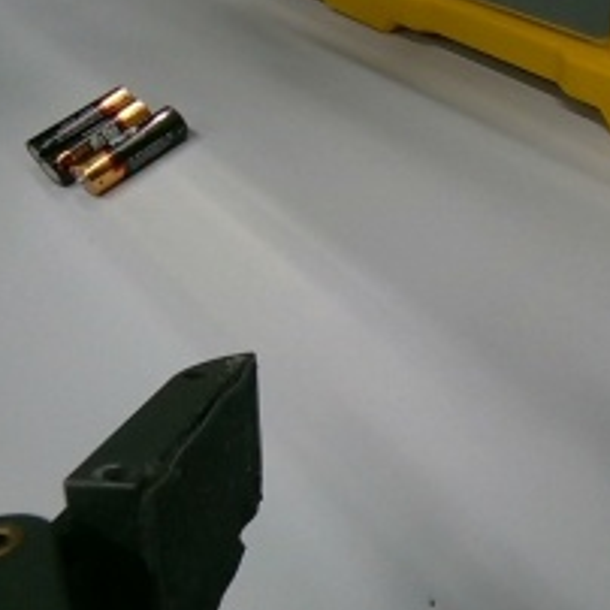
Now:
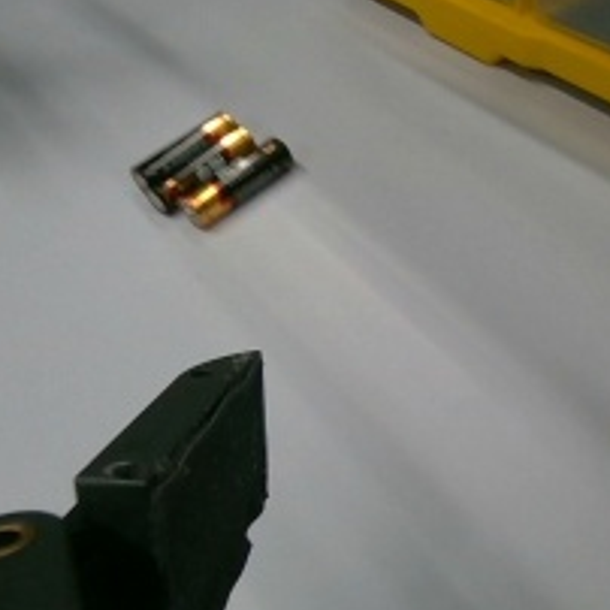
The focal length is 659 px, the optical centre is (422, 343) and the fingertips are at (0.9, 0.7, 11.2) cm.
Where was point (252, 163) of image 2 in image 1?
[146, 131]
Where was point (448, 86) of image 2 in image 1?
[345, 54]
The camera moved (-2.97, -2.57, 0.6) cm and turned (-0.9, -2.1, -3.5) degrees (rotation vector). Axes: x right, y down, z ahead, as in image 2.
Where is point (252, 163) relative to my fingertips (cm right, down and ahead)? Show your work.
In image 1: (146, 131)
Lens distortion: small
Without the rotation = (146, 131) rotated by (0.9, 2.1, 3.5) degrees = (186, 107)
Parallax in x = 186 - 252 = -66 px
Pixels from centre = 186 - 422 = -236 px
Depth = (focal length * move right - pixels from centre * move ahead) / parallax = (659 * (-2.97) - (-236) * 0.6) / (-66) = (-1957.23 - (-141.6)) / (-66) = -1815.63 / (-66) = 27.5 cm
Right of the camera = (x - centre x) * depth / focal length = (252 - 422) * 27.5 / 659 = -7.1 cm
Down from the camera = (y - centre y) * depth / focal length = (163 - 343) * 27.5 / 659 = -7.5 cm
Offset = (right, down, depth) - fingertips = (-7.1, -7.5, 27.5) - (0.9, 0.7, 11.2) = (-8.0, -8.2, 16.3) cm
Would the fingertips close on that exact spot? no
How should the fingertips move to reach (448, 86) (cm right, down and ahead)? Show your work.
In image 1: (345, 54)
Lens distortion: small
Without the rotation = (345, 54) rotated by (0.9, 2.1, 3.5) degrees = (387, 39)
Parallax in x = 387 - 448 = -61 px
Pixels from centre = 387 - 422 = -35 px
Depth = (focal length * move right - pixels from centre * move ahead) / parallax = (659 * (-2.97) - (-35) * 0.6) / (-61) = (-1957.23 - (-21)) / (-61) = -1936.23 / (-61) = 31.7 cm
Right of the camera = (x - centre x) * depth / focal length = (448 - 422) * 31.7 / 659 = 1.3 cm
Down from the camera = (y - centre y) * depth / focal length = (86 - 343) * 31.7 / 659 = -12.4 cm
Offset = (right, down, depth) - fingertips = (1.3, -12.4, 31.7) - (0.9, 0.7, 11.2) = (0.4, -13.1, 20.5) cm
Would the fingertips close on that exact spot? no
